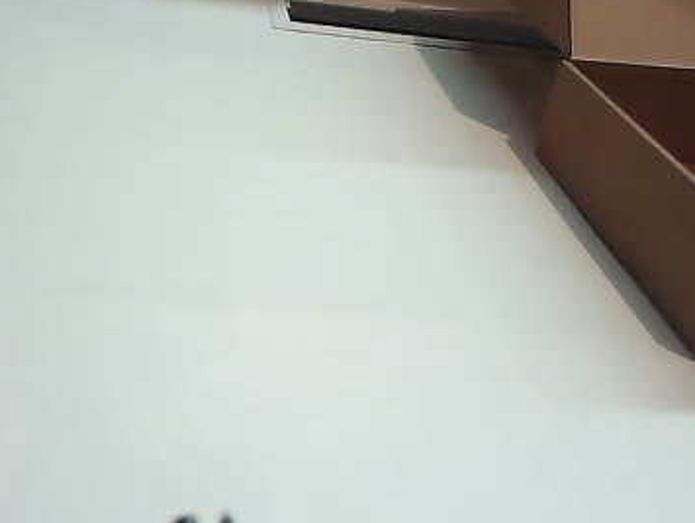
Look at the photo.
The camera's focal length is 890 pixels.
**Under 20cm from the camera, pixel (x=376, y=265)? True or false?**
False

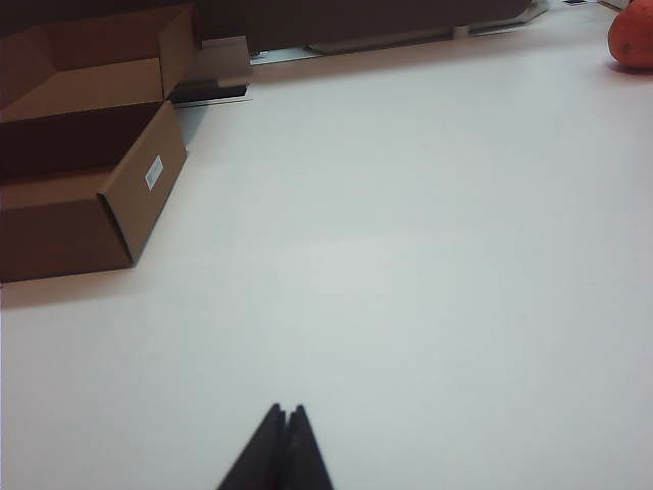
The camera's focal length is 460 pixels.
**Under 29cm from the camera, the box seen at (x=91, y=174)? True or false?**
False

